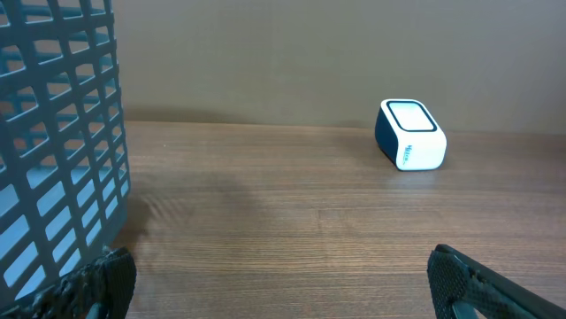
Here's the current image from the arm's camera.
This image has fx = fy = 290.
Checking the spot at pixel (147, 208) against the spot at pixel (330, 54), the one with less depth is the spot at pixel (147, 208).
Looking at the spot at pixel (548, 79) and the spot at pixel (420, 157), what sits nearer the lens is the spot at pixel (420, 157).
In the comparison between the spot at pixel (336, 306) and the spot at pixel (175, 90), the closer to the camera is the spot at pixel (336, 306).
Looking through the camera, the spot at pixel (210, 112) is about sixty-one centimetres away.
